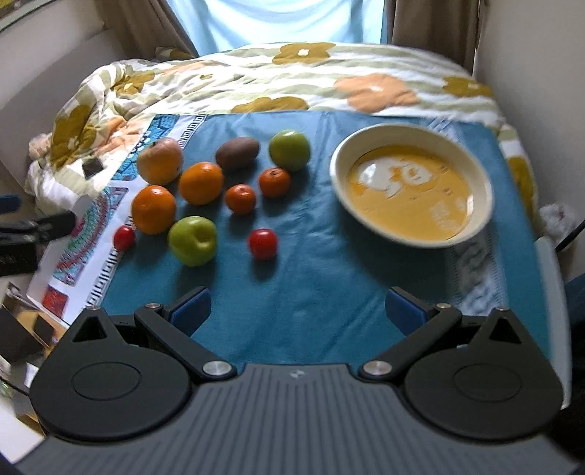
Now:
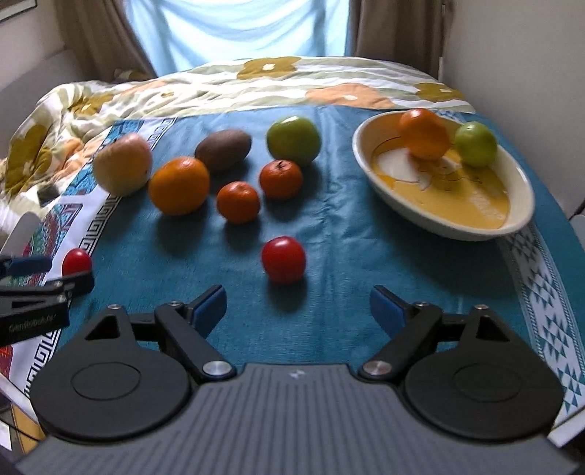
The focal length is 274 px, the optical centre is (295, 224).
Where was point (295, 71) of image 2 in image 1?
[328, 58]
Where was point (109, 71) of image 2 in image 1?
[150, 49]
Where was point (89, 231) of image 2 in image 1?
[133, 211]
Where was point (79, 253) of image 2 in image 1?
[127, 229]
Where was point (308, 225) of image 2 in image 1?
[288, 220]
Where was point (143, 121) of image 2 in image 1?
[178, 116]
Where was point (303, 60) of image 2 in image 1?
[337, 47]
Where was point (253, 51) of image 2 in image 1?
[291, 33]
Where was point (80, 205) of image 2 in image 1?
[126, 189]
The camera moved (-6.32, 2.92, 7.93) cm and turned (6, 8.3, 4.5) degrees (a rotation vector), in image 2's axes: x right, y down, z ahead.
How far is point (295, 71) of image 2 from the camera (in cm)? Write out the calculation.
In image 1: (328, 58)
Lens distortion: too large to triangulate
Estimated depth ~ 101.2 cm
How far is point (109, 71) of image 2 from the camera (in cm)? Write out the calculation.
In image 1: (150, 49)
Lens distortion: too large to triangulate
Estimated depth ~ 126.7 cm
